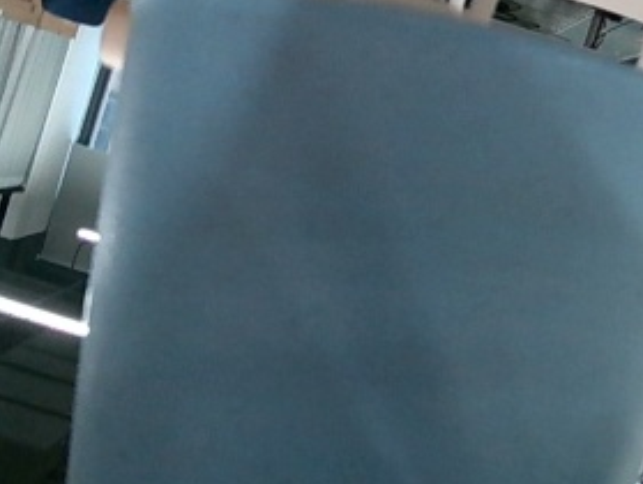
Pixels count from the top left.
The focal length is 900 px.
The camera depth at the spot at (x=369, y=8) is 8.4 cm.
In camera coordinates, the cup seen at (x=369, y=390) has a depth of 9.1 cm.
In this image, the depth of the spot at (x=194, y=309) is roughly 9.5 cm.
The spot at (x=162, y=429) sits 9.8 cm from the camera.
The camera sees the spot at (x=210, y=224) at a depth of 9.2 cm.
The spot at (x=575, y=388) sits 9.7 cm from the camera.
